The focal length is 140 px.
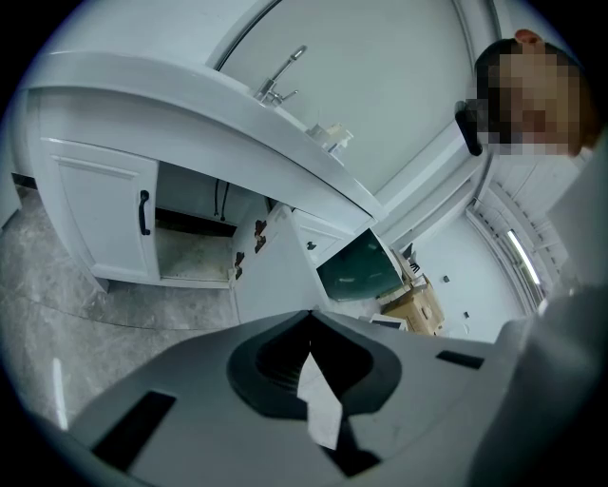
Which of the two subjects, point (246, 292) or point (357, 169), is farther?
point (357, 169)

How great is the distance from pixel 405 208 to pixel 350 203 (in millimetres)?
1993

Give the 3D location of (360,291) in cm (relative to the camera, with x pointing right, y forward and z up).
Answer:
(37.6, 93.4, -34.6)

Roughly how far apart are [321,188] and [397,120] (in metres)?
1.08

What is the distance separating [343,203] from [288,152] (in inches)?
8.62

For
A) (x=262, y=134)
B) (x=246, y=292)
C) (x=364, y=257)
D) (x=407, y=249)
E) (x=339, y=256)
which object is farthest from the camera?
(x=407, y=249)

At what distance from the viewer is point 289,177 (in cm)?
26.8

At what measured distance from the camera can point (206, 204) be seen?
0.66 meters

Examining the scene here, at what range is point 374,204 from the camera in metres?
0.43

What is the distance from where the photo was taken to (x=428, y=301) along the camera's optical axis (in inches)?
60.04

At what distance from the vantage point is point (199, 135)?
0.15 m

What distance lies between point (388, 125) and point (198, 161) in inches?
47.21

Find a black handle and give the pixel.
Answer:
(142,215)

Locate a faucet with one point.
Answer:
(267,88)

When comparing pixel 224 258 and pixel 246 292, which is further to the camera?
pixel 224 258

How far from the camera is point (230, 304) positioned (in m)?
0.67

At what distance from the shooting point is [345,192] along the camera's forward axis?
0.34 metres

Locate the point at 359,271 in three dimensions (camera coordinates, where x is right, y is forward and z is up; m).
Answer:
(0.331, 0.854, -0.185)

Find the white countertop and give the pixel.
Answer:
[190,90]

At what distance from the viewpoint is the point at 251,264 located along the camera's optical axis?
1.410ft
